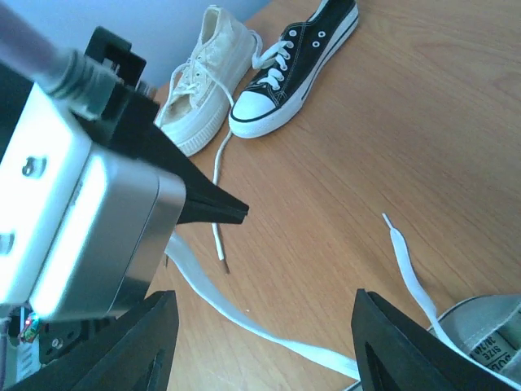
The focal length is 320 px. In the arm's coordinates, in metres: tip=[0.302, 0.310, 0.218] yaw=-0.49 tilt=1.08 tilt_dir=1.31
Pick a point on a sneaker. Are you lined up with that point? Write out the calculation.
Sneaker: pixel (290, 65)
Spot straight below the gripper: (365, 368)
Gap right in the image ≈ -0.033 m
Gap up in the image ≈ 0.344 m
Image right, in the arm's axes = (cos(yaw), sin(yaw)) = (cos(-0.49), sin(-0.49)) = (0.882, -0.471)
Image up, in the arm's axes = (-sin(yaw), cos(yaw)) = (0.471, 0.882)
Move = gap right × image right + gap up × image up = -0.033 × (0.882, -0.471) + 0.344 × (0.471, 0.882) = (0.133, 0.319) m
Target = tip + move = (0.302, 0.310) + (0.133, 0.319) = (0.435, 0.629) m
Length of the move = √(0.133² + 0.319²) = 0.346 m
Lined up (within 0.02 m)? 0.346 ≥ 0.02, so no
